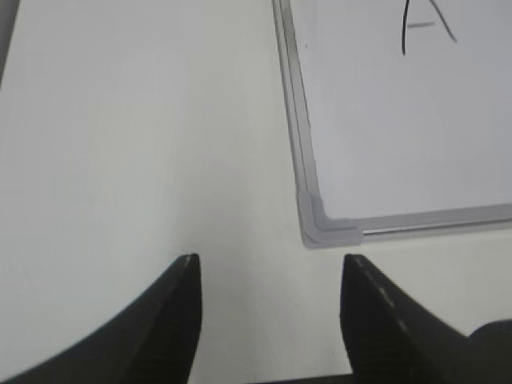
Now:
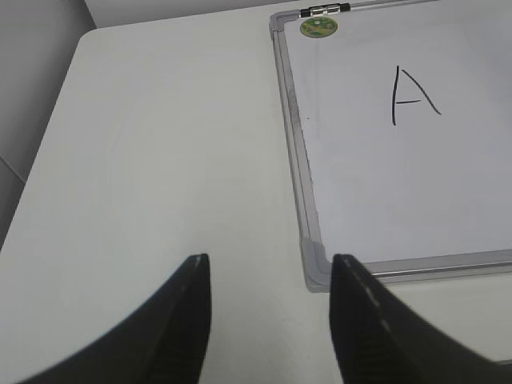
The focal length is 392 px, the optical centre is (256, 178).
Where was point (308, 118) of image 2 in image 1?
[305, 46]
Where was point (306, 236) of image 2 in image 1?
[303, 189]
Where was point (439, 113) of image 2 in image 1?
[455, 39]
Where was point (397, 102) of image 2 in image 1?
[408, 24]
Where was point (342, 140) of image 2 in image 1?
[344, 74]
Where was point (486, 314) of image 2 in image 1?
[486, 269]
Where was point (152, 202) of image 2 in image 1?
[133, 149]
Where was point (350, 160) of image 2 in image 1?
[352, 99]
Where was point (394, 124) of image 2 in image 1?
[404, 53]
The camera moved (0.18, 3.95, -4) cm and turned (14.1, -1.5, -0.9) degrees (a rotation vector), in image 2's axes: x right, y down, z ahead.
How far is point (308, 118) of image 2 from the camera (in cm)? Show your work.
Same point in image 1: (305, 46)
Lens distortion: small
With the camera's turn undone = (305, 46) rotated by (-14.1, 1.5, 0.9) degrees = (314, 148)
Parallax in y = 148 - 118 = 30 px
Pixels from centre = 148 - 178 = -30 px
Depth = (focal length * move down - pixels from centre * move ahead) / parallax = (392 * 3.95 - (-30) * (-4)) / 30 = (1548.4 - 120) / 30 = 1428.4 / 30 = 47.6 cm
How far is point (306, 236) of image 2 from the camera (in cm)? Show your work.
Same point in image 1: (303, 189)
Lens distortion: small
With the camera's turn undone = (303, 189) rotated by (-14.1, 1.5, 0.9) degrees = (315, 289)
Parallax in y = 289 - 236 = 53 px
Pixels from centre = 289 - 178 = 111 px
Depth = (focal length * move down - pixels from centre * move ahead) / parallax = (392 * 3.95 - 111 * (-4)) / 53 = (1548.4 - (-444)) / 53 = 1992.4 / 53 = 37.6 cm
